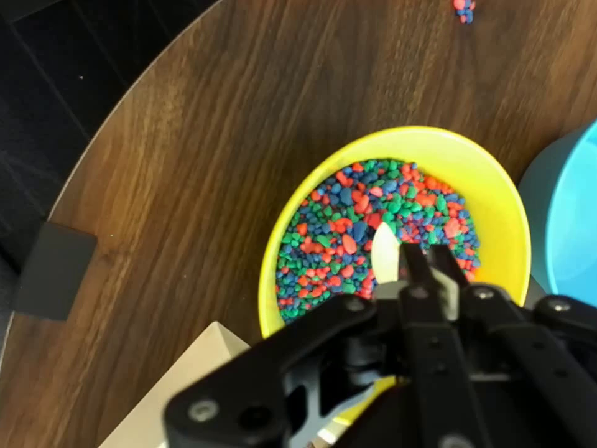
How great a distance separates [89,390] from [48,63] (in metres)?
1.085

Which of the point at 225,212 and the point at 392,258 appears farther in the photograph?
the point at 225,212

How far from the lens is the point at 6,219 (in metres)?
1.159

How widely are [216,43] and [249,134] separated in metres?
0.053

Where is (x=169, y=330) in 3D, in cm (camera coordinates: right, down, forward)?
(-7.7, 6.4, 28.3)

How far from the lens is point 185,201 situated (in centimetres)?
27.2

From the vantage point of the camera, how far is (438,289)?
0.134 meters

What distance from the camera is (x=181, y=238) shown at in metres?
0.275

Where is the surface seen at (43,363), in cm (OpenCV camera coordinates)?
(-13.9, 7.7, 26.4)

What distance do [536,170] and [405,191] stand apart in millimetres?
121

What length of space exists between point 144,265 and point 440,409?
227 mm

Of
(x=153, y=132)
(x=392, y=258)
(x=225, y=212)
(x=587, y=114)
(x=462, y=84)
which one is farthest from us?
(x=587, y=114)

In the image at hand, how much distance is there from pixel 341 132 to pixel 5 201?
3.676 ft

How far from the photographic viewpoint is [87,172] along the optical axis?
0.254 meters

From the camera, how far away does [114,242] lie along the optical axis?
0.264 metres

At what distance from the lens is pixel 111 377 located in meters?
0.277

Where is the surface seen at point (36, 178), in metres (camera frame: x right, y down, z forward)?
(-0.628, -0.109, 1.165)

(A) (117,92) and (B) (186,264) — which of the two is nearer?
(B) (186,264)

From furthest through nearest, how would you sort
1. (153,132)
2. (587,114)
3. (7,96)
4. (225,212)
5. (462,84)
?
1. (7,96)
2. (587,114)
3. (462,84)
4. (225,212)
5. (153,132)

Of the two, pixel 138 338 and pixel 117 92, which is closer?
pixel 138 338

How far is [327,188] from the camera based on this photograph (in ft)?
0.848

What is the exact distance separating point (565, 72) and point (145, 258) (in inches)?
13.23

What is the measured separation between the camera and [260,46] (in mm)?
269
